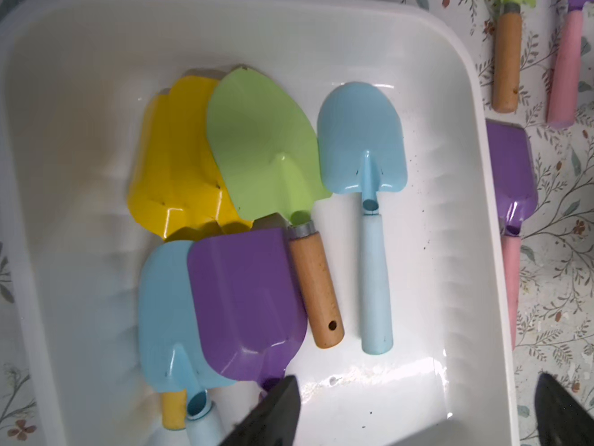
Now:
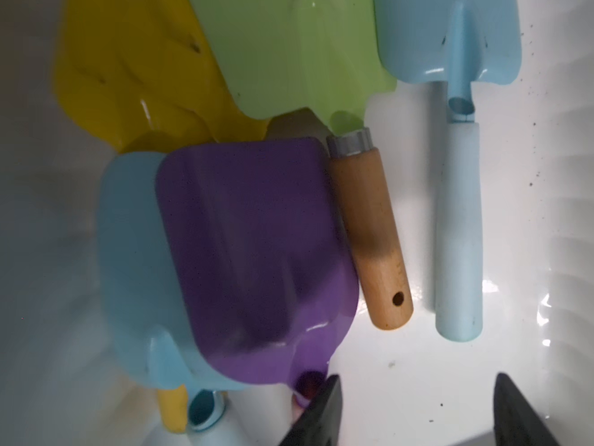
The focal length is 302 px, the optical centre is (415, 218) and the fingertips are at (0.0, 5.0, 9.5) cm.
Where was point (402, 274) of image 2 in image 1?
[335, 309]
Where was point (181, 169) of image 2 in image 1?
[202, 249]
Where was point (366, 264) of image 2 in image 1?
[311, 302]
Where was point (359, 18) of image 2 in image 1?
[309, 161]
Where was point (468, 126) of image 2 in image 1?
[374, 217]
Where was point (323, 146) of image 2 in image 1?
[286, 232]
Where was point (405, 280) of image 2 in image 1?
[337, 313]
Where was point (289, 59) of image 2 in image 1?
[268, 187]
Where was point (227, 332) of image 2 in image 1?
[223, 344]
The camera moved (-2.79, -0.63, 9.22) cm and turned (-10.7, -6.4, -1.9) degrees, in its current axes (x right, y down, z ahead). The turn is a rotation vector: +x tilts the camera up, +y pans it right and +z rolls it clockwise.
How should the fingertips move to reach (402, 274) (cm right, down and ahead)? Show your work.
Match in image 1: (335, 309)
Lens distortion: small
Corrected for the turn = (335, 309) rotated by (10.7, 6.4, 1.9) degrees = (371, 247)
Disparity in x = 371 - 402 = -31 px
Pixels from centre = 371 - 415 = -44 px
Depth = (focal length * move right - pixels from centre * move ahead) / disparity = (302 * (-2.79) - (-44) * 9.22) / (-31) = (-842.58 - (-405.68)) / (-31) = -436.9 / (-31) = 14.1 cm
Right of the camera ~ -0.6 cm
Down from the camera ~ 2.4 cm
Offset = (right, down, depth) - fingertips = (-0.6, 2.4, 14.1) - (0.0, 5.0, 9.5) = (-0.6, -2.6, 4.6) cm
Would the fingertips close on that exact spot? no
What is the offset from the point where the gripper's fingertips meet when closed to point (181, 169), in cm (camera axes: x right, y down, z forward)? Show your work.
Match in image 1: (202, 249)
Lens distortion: small
Corrected for the turn = (202, 249) rotated by (10.7, 6.4, 1.9) degrees = (249, 186)
Disparity in x = 249 - 181 = 68 px
Pixels from centre = 249 - 415 = -166 px
Depth = (focal length * move right - pixels from centre * move ahead) / disparity = (302 * (-2.79) - (-166) * 9.22) / 68 = (-842.58 - (-1530.52)) / 68 = 687.94 / 68 = 10.1 cm
Right of the camera = (x - centre x) * depth / focal length = (181 - 415) * 10.1 / 302 = -7.8 cm
Down from the camera = (y - centre y) * depth / focal length = (169 - 218) * 10.1 / 302 = -1.6 cm
Offset = (right, down, depth) - fingertips = (-7.8, -1.6, 10.1) - (0.0, 5.0, 9.5) = (-7.8, -6.6, 0.6) cm
Would the fingertips close on that exact spot? no
